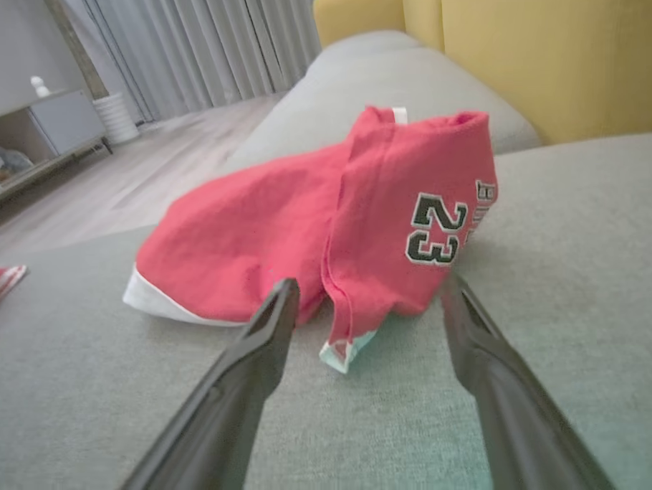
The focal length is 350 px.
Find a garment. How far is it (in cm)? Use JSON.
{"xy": [350, 218], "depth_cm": 17.3}
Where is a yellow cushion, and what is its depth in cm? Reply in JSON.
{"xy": [426, 33], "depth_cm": 148.1}
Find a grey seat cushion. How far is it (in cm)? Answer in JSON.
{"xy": [640, 265], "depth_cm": 19.4}
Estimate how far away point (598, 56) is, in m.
0.444
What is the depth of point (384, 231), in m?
0.178
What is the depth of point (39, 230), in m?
1.587
